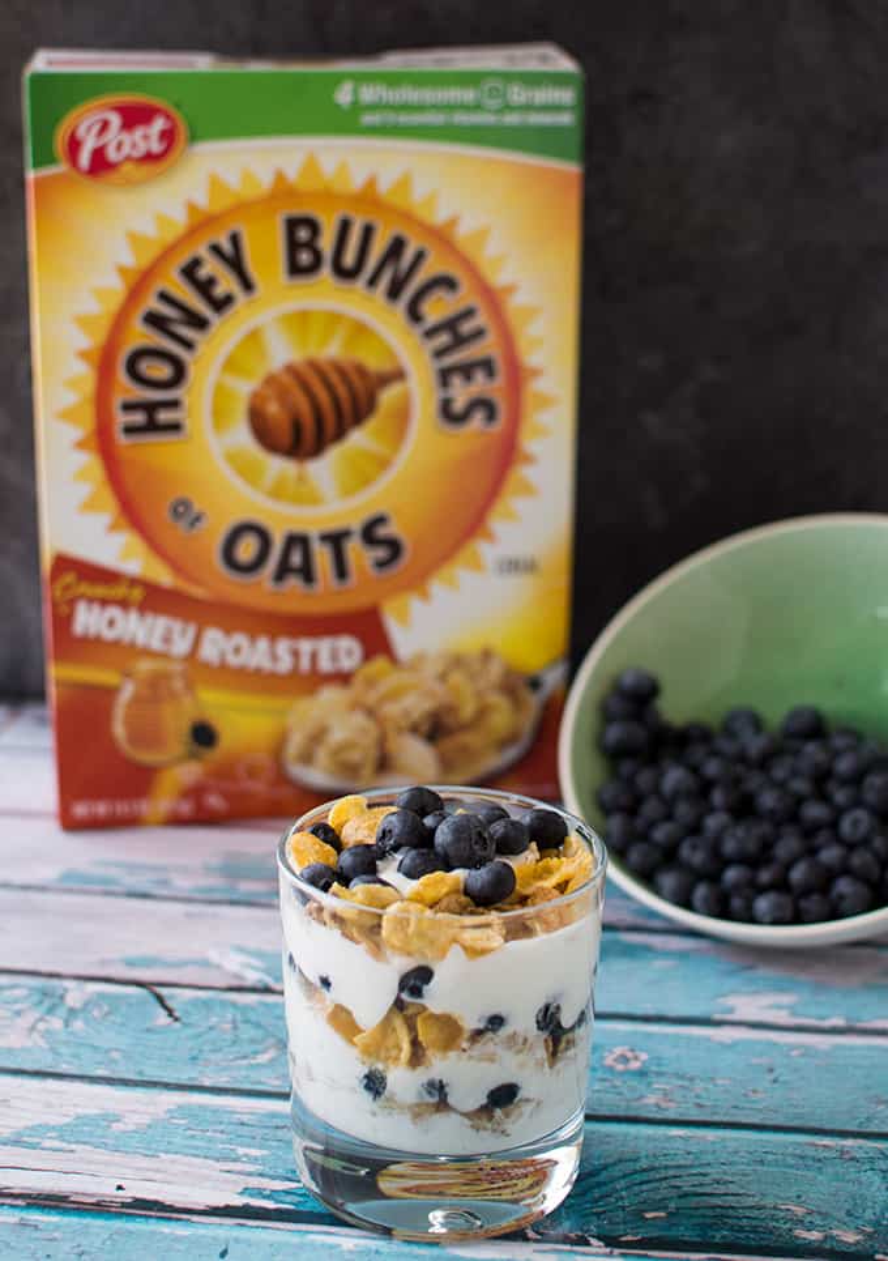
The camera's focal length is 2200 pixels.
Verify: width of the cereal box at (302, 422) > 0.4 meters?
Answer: no
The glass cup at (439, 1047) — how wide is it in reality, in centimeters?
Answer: roughly 7.6 centimeters
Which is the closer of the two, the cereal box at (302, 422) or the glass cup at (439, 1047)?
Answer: Looks like the glass cup.
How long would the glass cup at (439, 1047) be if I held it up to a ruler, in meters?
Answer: About 0.115 meters.
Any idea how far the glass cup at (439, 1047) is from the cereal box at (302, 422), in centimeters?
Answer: My estimate is 27.1 centimeters.
